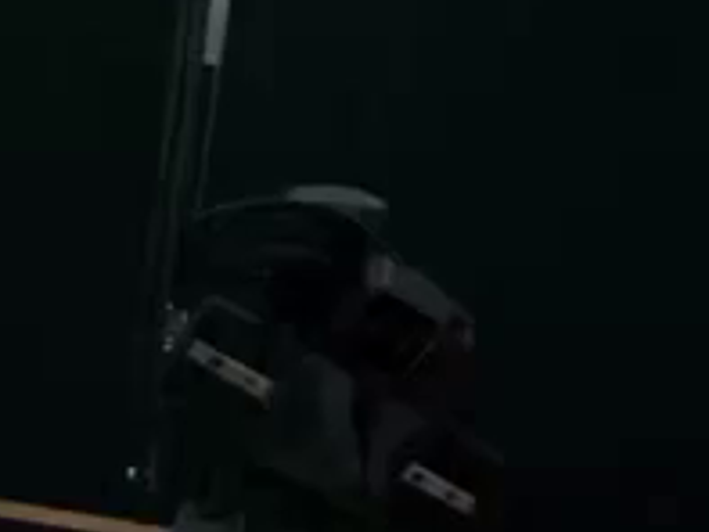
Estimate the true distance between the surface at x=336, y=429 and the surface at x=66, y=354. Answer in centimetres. 68.8 centimetres.
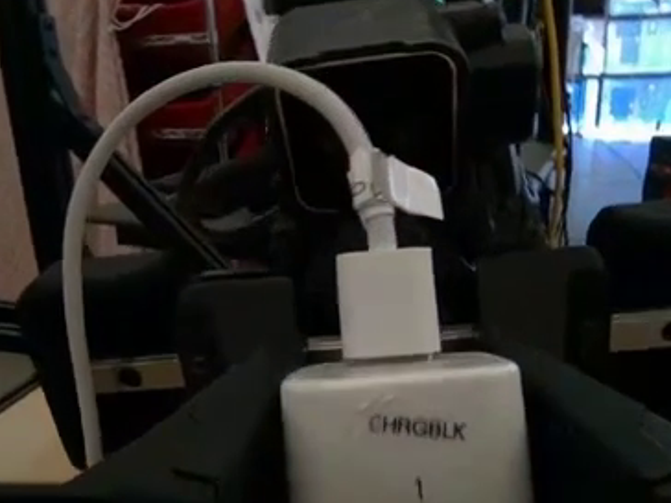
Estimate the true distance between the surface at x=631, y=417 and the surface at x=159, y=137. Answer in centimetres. 222.9 centimetres.
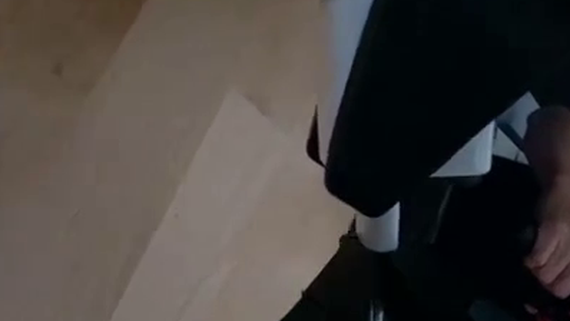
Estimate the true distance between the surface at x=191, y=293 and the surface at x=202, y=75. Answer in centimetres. 8.9 centimetres.
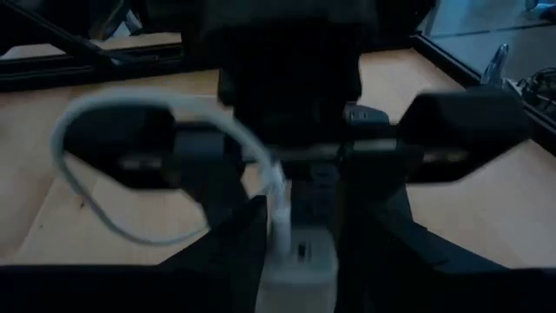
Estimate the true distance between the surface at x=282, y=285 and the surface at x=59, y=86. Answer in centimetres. 45.8 centimetres.
